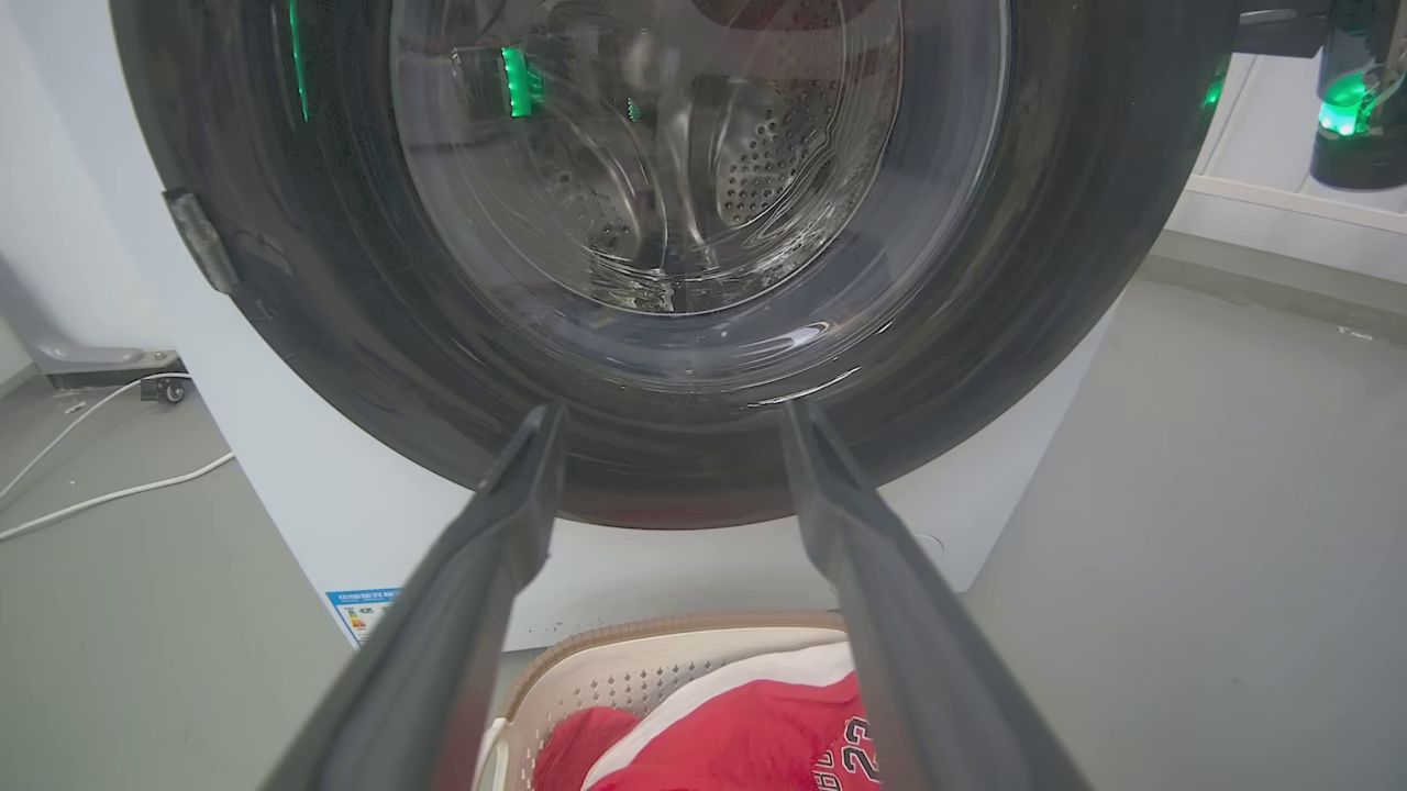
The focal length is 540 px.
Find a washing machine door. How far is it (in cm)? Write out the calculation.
Position in the image: (331, 330)
Edge pixels: (199, 264), (1140, 264)
Span in the image = 1140 − 199 = 941 px
Actual span ≈ 47.6 cm
Distance = focal length × actual span / span in the image = 540 × 47.6 / 941 = 27.3 cm
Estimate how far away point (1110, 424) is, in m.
0.857
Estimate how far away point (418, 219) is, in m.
0.283
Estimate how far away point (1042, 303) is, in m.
0.308
